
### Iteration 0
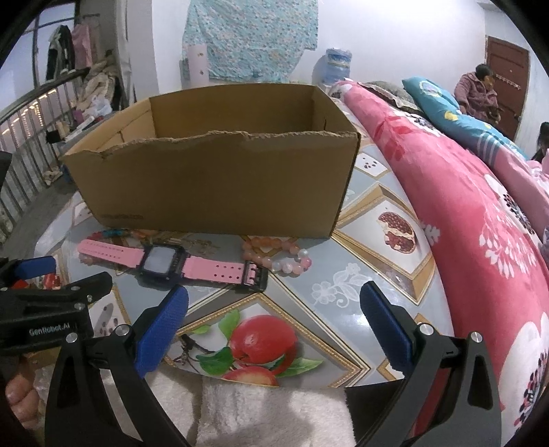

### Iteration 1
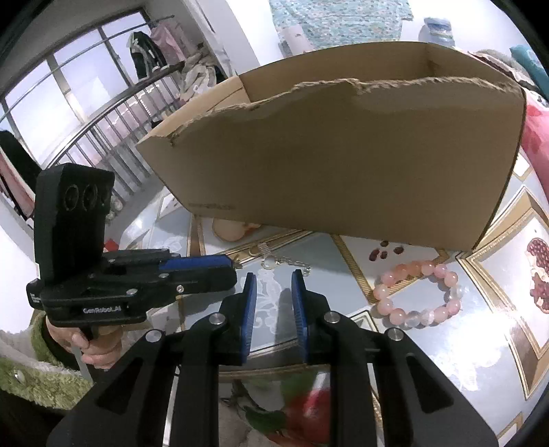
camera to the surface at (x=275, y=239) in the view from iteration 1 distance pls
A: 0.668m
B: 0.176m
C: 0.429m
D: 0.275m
B
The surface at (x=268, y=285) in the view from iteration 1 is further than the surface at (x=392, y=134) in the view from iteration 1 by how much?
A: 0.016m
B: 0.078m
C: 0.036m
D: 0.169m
B
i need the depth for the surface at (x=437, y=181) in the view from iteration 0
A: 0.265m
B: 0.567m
A
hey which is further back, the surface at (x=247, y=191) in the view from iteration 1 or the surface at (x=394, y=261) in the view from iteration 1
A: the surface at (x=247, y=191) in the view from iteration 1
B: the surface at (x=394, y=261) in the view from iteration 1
A
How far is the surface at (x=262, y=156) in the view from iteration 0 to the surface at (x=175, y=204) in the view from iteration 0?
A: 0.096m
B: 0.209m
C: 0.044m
A
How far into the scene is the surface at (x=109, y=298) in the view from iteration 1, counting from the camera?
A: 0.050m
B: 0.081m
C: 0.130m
B
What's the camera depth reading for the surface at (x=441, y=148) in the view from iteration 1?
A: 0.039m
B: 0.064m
B
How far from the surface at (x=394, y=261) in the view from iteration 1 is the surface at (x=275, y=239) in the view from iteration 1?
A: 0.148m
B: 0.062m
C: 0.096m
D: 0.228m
C
